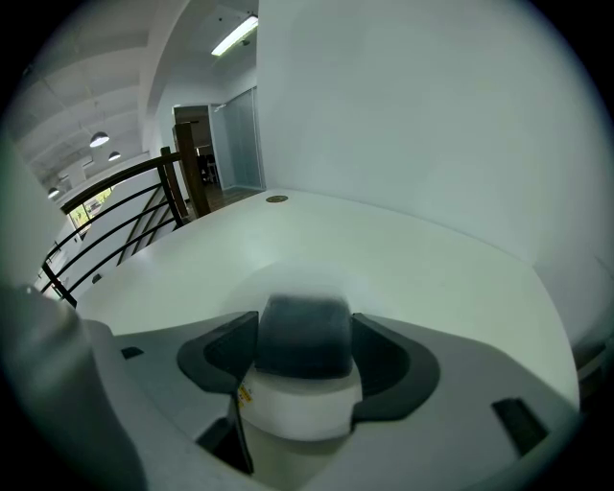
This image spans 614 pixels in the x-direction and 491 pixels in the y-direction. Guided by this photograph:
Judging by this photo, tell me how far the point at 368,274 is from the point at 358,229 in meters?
0.108

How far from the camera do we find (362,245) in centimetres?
21.0

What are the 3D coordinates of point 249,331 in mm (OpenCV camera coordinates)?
(-35, 54, 78)

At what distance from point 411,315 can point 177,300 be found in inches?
10.24

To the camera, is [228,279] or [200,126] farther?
[200,126]

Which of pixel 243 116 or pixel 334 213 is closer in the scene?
pixel 334 213

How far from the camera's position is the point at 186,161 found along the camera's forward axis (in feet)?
3.943

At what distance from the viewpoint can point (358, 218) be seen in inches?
11.25

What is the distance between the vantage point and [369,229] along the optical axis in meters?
0.249

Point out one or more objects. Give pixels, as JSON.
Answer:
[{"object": "plate", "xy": [297, 286]}, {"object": "round grommet", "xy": [276, 198]}]

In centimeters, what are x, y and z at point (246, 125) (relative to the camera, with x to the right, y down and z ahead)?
(-148.3, -290.4, 281.4)

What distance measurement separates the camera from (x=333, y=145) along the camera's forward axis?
0.323 meters

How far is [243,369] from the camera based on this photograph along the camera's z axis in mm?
67

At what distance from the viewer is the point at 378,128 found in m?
0.246

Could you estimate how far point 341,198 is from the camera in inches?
14.92

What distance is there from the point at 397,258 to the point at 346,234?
0.088 meters

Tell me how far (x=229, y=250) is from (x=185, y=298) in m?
0.090

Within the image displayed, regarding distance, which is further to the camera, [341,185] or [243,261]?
[341,185]
